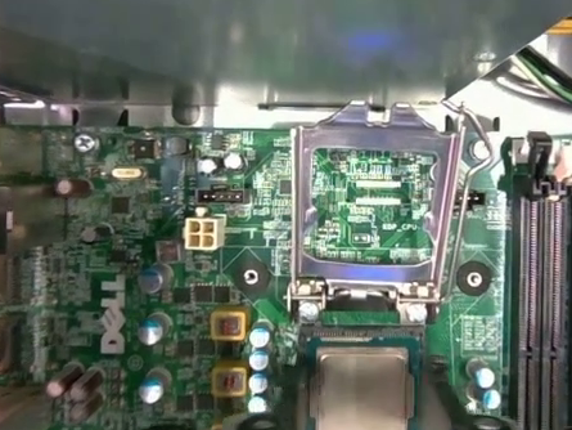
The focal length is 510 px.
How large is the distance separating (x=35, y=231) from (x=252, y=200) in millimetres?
68

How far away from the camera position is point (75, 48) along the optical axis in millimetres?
108

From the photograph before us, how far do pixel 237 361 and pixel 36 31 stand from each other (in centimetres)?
11.6

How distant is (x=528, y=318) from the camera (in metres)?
0.165

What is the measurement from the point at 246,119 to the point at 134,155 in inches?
1.56

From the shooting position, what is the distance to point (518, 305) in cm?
16.6

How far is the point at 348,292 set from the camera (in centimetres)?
17.1

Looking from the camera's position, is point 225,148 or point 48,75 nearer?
point 48,75

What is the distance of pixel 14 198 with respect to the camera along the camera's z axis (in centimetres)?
15.3

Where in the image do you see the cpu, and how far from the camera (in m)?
(363, 395), 0.168 m

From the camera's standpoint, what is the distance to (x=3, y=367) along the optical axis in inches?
7.04

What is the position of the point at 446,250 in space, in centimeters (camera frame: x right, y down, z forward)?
(5.4, 1.2, 16.9)

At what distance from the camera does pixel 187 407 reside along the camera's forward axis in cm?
17.9

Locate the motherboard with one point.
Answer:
(181,295)

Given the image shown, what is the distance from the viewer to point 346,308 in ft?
0.563

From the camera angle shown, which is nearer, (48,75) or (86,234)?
(48,75)

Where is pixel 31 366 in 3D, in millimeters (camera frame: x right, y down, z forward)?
(-85, 51, 183)

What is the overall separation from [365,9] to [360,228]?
0.337ft
